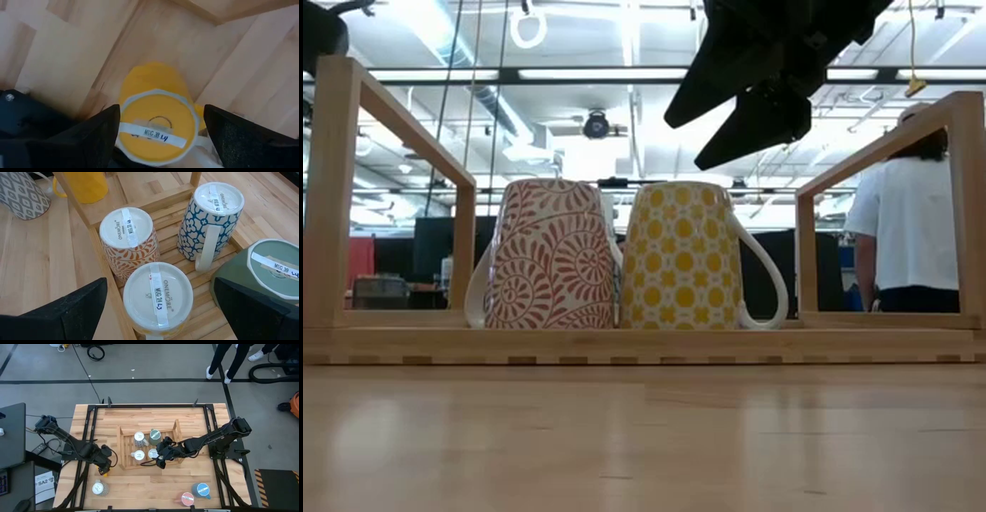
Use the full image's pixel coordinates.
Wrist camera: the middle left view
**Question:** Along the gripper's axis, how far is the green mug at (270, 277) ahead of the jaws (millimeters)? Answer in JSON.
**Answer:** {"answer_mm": 40}

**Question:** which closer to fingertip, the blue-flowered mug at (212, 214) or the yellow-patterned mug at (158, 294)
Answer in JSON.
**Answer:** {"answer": "yellow-patterned mug"}

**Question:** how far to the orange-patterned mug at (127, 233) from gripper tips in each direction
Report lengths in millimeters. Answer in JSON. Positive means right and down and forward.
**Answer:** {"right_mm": -36, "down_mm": -20, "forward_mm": 80}

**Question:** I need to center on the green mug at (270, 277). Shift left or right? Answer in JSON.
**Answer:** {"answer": "right"}

